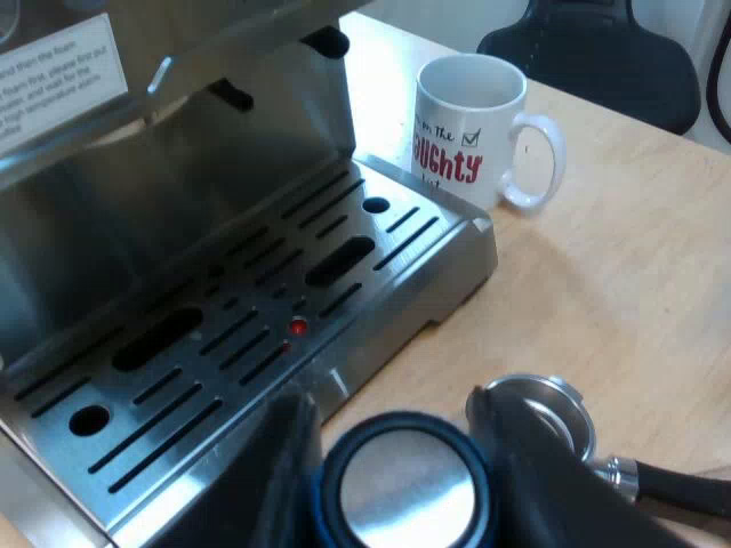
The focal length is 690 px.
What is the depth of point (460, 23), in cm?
138.5
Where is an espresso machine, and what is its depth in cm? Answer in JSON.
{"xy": [229, 343], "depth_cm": 38.0}
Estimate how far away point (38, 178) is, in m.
0.330
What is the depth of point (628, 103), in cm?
99.6
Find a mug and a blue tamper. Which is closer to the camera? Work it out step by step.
Mug: at (474, 131), depth ≈ 49.2 cm
Blue tamper: at (407, 491), depth ≈ 9.3 cm
Comparison: 9.3 < 49.2
Answer: blue tamper
